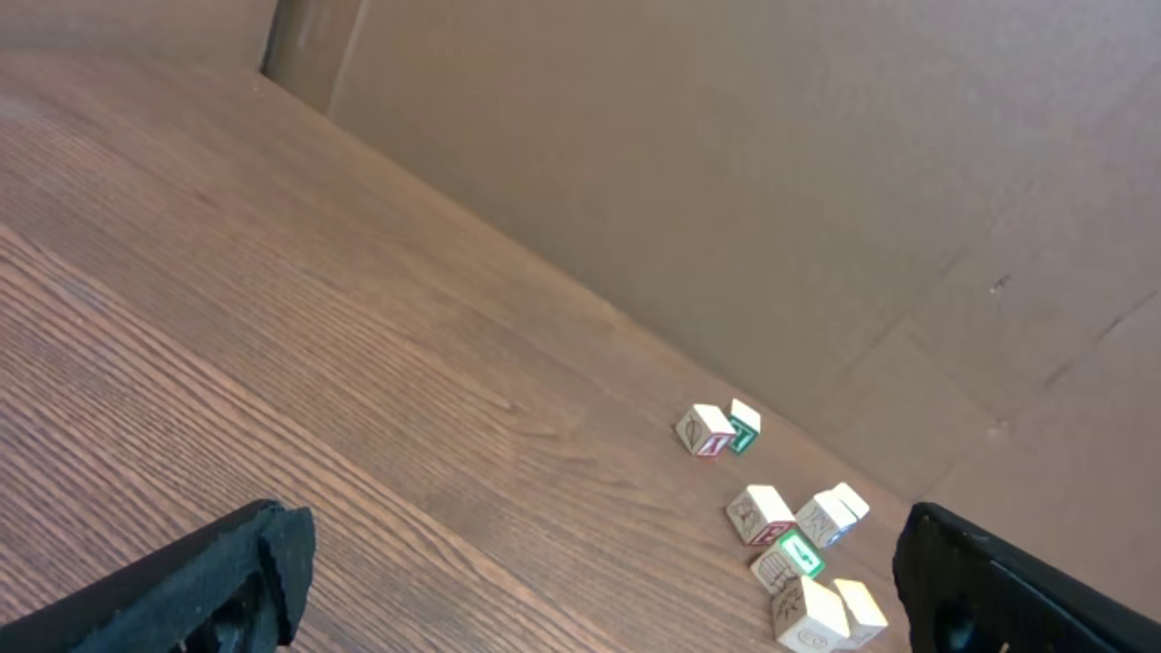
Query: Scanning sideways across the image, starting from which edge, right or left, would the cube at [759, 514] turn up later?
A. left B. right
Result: A
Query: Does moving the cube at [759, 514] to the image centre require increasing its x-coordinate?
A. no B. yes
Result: A
